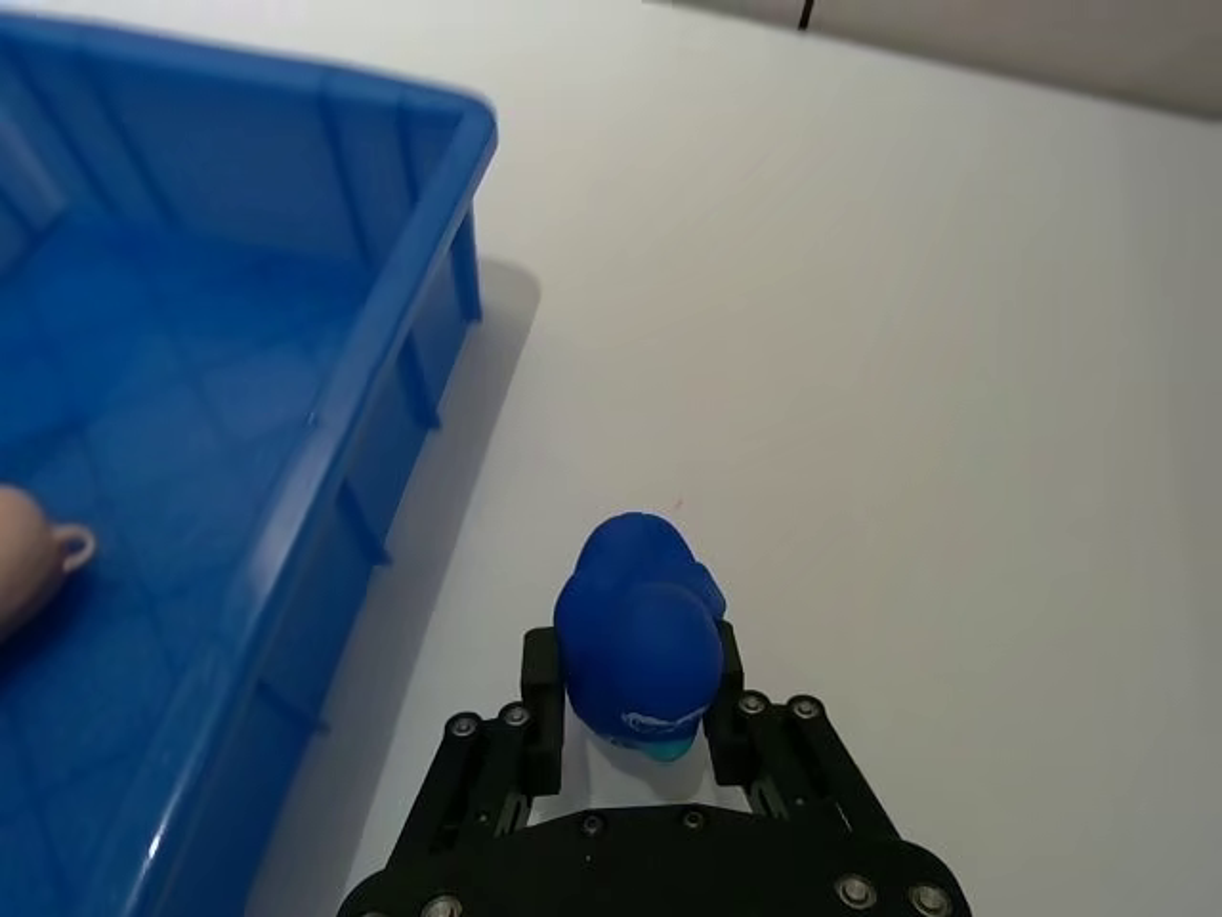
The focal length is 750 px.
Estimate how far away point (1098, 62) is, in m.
0.365
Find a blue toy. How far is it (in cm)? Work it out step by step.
Position in the image: (640, 633)
Opposite edges: (595, 732), (686, 542)
Size in pixels = √((686 − 595)² + (732 − 542)²) = 211 px
Real size ≈ 4.5 cm
Depth = focal length × real size / size in pixels = 750 × 4.5 / 211 = 16.0 cm
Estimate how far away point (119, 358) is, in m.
0.245
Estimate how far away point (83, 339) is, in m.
0.248
